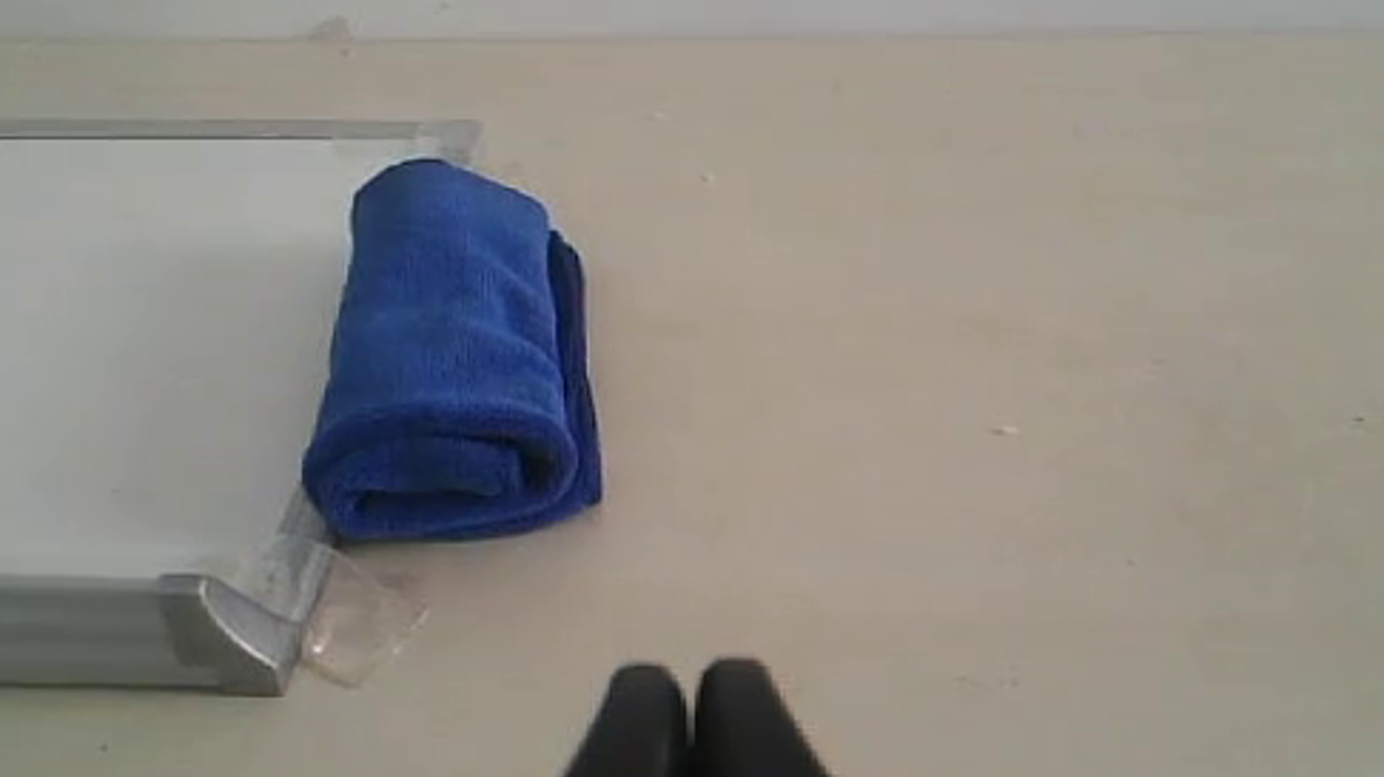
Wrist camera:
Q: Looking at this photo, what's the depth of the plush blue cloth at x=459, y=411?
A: 36.8 centimeters.
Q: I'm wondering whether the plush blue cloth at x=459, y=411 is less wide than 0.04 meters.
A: No.
